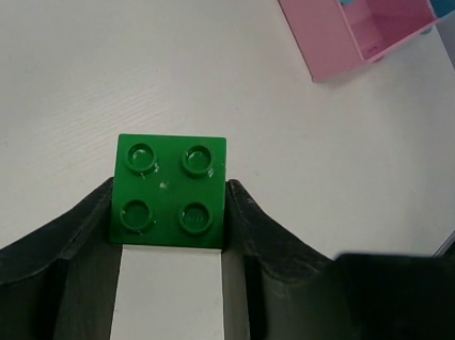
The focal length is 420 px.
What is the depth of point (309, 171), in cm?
44.7
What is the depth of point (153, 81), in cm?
37.4
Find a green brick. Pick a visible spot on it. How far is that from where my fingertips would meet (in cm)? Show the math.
Where the fingertips would meet: at (168, 188), depth ≈ 14.9 cm
Green brick: at (170, 177), depth ≈ 11.4 cm
Ahead = object depth - fingertip depth = 11.4 - 14.9 = -3.5 cm
Right of the fingertips ≈ 0.2 cm
Down from the fingertips ≈ -0.7 cm
Straight-line distance = sqrt(ahead^2 + right^2 + down^2) = sqrt((-3.5)^2 + 0.2^2 + (-0.7)^2) = 3.6 cm
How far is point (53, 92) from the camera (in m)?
0.33
